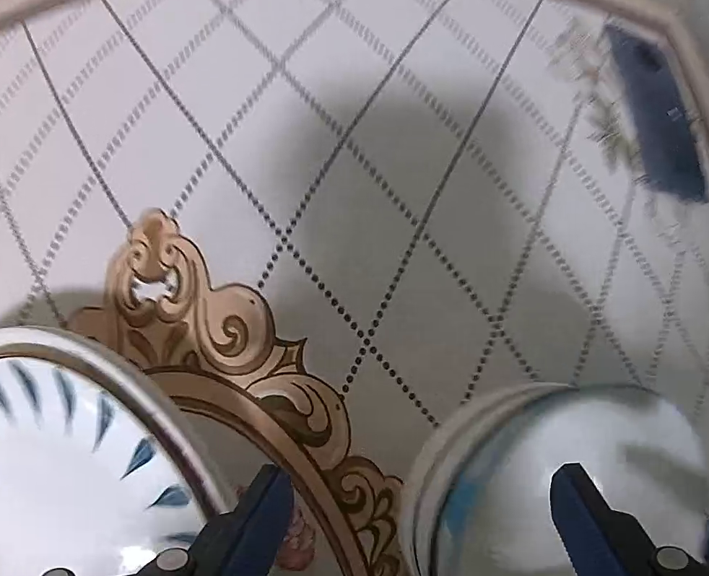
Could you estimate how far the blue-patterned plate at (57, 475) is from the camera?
About 6.6 inches
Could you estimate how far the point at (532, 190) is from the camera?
About 9.6 inches
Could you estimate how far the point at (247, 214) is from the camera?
About 8.5 inches
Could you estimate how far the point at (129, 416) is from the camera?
About 6.0 inches
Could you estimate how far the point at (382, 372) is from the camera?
About 8.3 inches
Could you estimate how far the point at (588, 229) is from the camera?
About 9.6 inches
